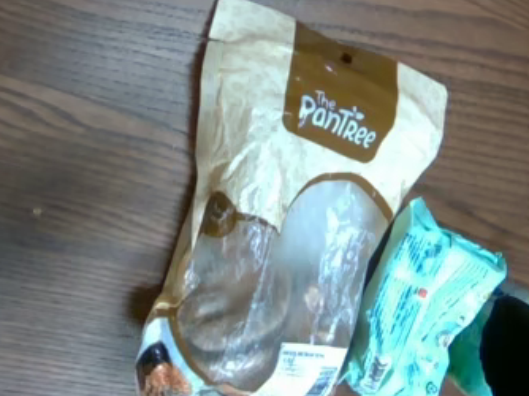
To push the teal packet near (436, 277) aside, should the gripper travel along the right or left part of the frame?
Right

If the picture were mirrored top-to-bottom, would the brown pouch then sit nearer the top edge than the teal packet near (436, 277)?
No

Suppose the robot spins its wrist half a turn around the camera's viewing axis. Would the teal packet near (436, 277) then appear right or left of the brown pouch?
Left

